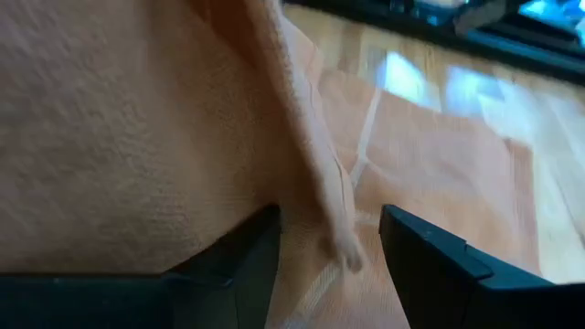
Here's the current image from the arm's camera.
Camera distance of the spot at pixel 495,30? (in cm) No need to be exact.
37 cm
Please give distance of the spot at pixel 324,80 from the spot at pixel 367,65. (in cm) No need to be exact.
7 cm
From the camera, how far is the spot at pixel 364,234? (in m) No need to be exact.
0.18 m
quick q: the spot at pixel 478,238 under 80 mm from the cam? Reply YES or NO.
NO
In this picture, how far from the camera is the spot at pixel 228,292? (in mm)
55 mm
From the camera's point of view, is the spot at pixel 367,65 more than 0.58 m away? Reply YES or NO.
NO
